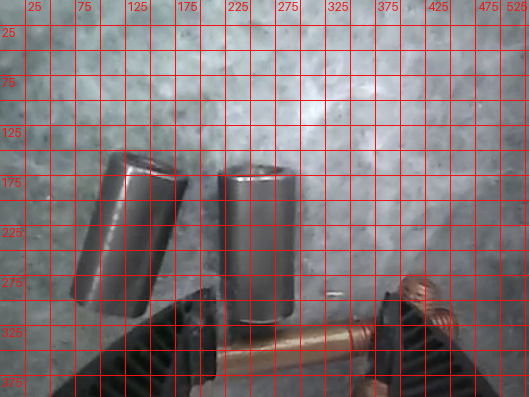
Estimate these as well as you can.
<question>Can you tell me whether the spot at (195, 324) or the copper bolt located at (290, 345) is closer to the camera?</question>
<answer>spot at (195, 324)</answer>
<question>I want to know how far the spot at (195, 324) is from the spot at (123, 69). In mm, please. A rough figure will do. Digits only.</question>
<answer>61</answer>
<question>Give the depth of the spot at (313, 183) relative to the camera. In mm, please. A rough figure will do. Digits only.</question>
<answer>144</answer>
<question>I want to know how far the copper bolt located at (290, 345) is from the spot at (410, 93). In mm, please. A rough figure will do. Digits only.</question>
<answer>68</answer>
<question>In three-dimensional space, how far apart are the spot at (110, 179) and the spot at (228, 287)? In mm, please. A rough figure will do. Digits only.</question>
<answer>37</answer>
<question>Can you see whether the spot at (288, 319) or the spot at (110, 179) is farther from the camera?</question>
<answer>spot at (288, 319)</answer>
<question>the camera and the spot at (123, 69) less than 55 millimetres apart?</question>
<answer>No</answer>
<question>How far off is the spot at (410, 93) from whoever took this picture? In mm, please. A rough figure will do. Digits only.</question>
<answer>142</answer>
